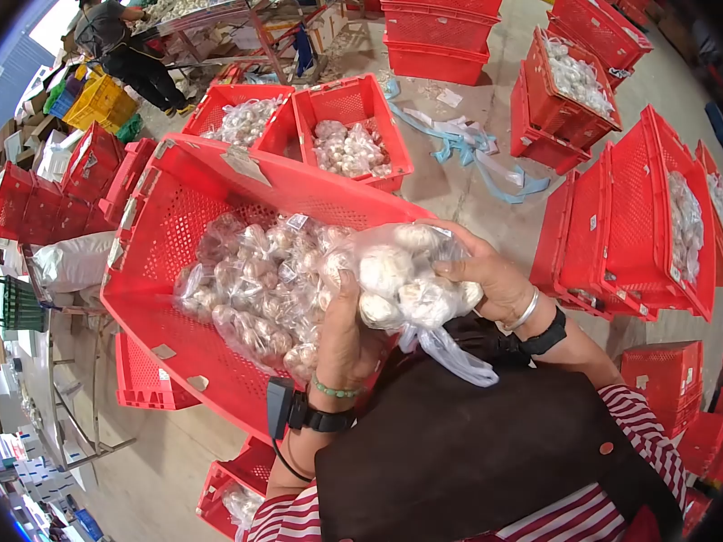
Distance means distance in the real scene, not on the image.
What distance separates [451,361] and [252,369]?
47.2 cm

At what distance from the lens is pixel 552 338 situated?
24.8 cm

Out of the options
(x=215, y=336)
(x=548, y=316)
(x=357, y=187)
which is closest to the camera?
(x=548, y=316)

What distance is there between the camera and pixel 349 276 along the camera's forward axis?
267mm

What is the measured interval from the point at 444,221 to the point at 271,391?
26.9 centimetres

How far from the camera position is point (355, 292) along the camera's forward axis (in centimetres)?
26.8

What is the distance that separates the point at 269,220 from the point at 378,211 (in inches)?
16.71

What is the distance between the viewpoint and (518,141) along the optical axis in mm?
1184

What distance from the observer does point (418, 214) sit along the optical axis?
385 mm

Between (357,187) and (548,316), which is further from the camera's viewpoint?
(357,187)

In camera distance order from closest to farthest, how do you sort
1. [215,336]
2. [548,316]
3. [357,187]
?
1. [548,316]
2. [357,187]
3. [215,336]

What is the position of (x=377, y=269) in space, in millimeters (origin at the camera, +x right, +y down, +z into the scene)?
(15, -1, 247)

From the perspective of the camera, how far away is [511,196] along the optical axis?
1260 mm

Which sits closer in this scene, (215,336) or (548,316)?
(548,316)

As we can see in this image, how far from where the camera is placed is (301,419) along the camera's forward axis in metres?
0.263

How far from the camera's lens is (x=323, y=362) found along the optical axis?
274mm

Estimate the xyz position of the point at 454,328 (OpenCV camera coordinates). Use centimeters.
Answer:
(20.5, 12.5, 57.9)

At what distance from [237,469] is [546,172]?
197.2 centimetres

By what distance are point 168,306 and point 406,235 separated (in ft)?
2.078

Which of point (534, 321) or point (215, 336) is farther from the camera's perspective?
point (215, 336)

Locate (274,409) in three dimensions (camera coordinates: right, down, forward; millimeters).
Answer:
(-93, 148, 261)

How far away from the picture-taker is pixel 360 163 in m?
1.210

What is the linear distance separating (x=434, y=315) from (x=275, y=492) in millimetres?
304
